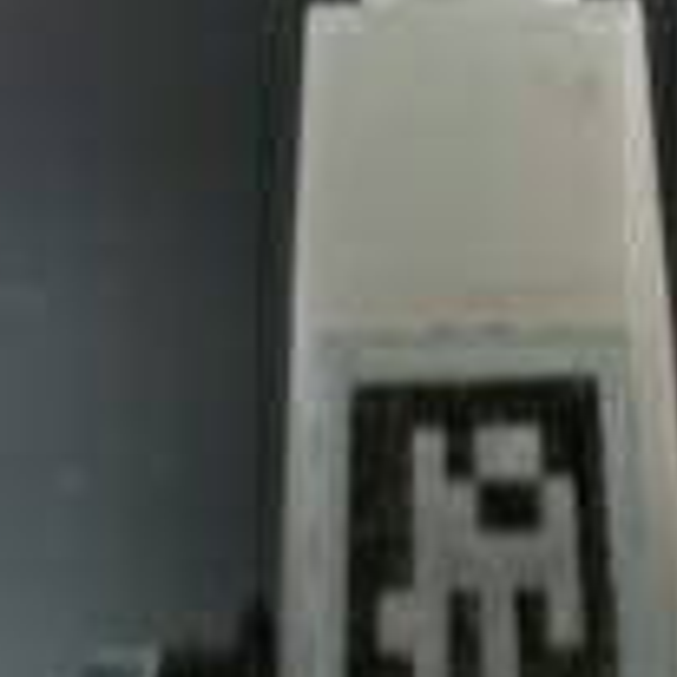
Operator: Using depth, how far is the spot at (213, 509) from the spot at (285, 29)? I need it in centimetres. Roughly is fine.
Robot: approximately 14 centimetres
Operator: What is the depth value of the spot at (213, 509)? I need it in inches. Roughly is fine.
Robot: approximately 14 inches
